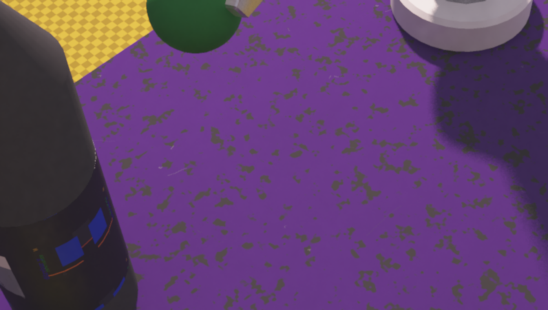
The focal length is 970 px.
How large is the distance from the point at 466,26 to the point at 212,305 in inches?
12.43

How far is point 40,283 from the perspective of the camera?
1.962 ft

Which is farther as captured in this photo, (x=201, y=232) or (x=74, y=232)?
(x=201, y=232)

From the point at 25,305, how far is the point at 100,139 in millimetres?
197

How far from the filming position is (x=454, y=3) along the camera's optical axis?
2.669 feet

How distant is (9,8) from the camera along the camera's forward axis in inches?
19.47

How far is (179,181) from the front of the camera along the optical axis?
75.7 cm

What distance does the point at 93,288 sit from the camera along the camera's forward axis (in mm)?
624

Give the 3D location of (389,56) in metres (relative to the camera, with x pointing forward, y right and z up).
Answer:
(0.828, 0.099, 0.084)

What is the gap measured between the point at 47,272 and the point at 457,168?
0.33 metres

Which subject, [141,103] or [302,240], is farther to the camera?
[141,103]

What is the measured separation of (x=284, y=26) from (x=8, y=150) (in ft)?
1.32

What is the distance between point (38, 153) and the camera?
0.51 metres

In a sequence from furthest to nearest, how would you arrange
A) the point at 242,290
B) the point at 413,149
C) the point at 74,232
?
1. the point at 413,149
2. the point at 242,290
3. the point at 74,232

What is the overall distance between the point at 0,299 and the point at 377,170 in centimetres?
29.8

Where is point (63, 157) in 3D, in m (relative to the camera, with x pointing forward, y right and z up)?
(0.530, -0.115, -0.002)

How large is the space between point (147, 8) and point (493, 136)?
42.0cm

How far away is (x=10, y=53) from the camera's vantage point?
0.48 metres

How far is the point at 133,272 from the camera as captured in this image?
685 millimetres

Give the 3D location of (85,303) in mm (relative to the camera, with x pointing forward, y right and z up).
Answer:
(630, -123, -97)

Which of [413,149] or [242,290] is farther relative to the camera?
[413,149]

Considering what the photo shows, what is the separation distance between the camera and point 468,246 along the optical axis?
2.317ft

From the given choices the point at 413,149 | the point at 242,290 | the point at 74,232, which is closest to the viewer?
the point at 74,232
